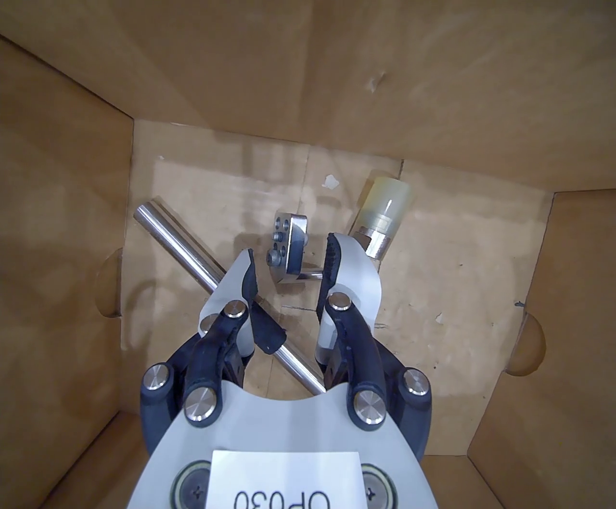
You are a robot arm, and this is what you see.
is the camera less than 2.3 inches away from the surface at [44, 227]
No
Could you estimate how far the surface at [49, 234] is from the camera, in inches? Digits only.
4.1
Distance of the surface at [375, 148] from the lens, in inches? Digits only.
5.2
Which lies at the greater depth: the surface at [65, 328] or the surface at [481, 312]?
surface at [481, 312]
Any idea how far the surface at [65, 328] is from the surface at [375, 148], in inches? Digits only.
7.7
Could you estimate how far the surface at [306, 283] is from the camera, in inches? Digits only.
6.0
